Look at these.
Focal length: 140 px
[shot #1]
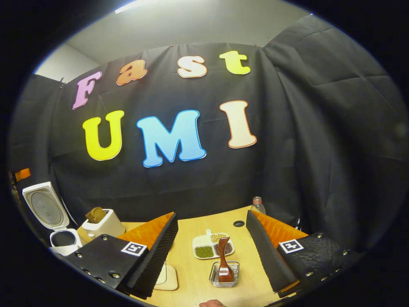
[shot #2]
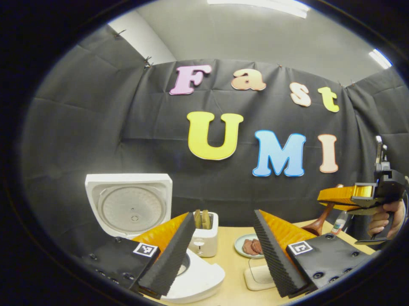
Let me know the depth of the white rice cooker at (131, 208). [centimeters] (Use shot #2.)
33
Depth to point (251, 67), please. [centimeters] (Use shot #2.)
84
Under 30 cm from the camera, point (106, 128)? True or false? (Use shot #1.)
false
